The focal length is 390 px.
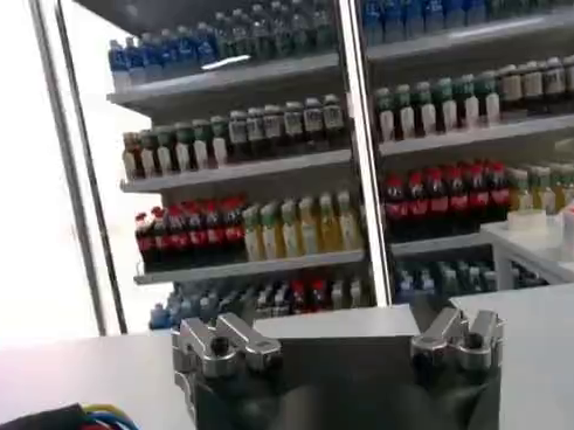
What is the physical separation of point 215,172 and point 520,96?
112.4 cm

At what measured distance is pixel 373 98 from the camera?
4.441 feet

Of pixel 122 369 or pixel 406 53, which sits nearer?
pixel 122 369

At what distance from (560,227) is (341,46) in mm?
833

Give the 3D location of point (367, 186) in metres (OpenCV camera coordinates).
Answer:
(0.258, -0.091, 1.215)

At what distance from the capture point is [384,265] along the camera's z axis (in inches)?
49.14

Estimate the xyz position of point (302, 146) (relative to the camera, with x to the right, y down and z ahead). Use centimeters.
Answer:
(6.1, -25.7, 146.7)

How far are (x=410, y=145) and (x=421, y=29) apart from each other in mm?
426

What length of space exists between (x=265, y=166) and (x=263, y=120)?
17.8cm

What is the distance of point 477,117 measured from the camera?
130.2 centimetres

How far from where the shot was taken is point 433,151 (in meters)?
1.529

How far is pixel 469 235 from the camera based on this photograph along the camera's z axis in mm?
1271

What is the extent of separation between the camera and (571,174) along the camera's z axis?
4.036ft

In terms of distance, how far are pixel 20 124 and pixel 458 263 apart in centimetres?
242.8

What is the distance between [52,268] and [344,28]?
2.156 metres

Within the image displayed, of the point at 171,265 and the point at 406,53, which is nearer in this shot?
the point at 406,53

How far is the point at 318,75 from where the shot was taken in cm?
147.5

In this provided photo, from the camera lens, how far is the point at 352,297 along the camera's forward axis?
4.586ft

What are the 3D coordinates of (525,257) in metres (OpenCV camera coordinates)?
(0.552, 0.098, 0.841)

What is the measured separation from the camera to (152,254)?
156.3 cm

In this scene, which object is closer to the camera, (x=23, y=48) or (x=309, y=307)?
(x=309, y=307)

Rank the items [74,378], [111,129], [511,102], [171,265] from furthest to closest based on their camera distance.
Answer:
[111,129] → [171,265] → [511,102] → [74,378]

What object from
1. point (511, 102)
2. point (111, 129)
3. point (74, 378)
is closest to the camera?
point (74, 378)
